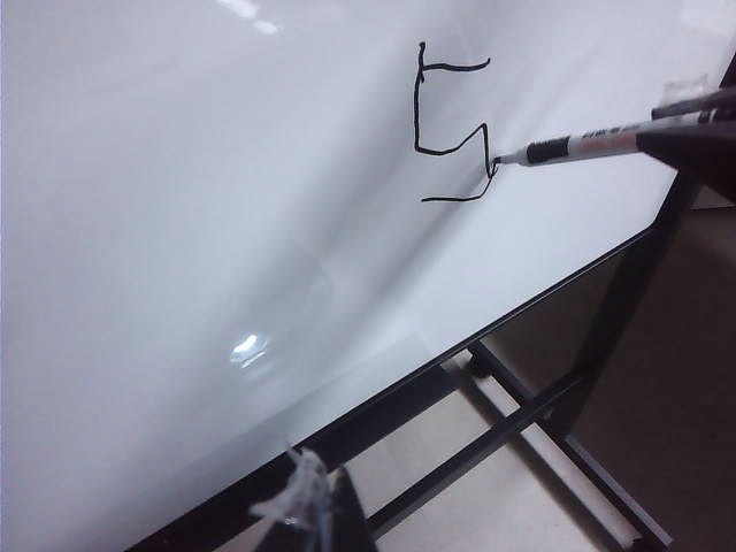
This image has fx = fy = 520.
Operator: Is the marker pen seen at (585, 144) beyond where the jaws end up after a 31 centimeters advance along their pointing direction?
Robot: Nope
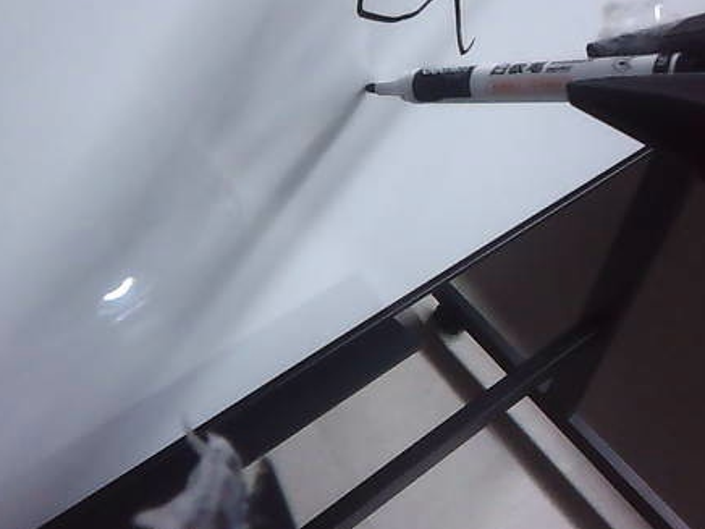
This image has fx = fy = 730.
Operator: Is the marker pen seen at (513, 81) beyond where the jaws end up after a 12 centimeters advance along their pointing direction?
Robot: Yep
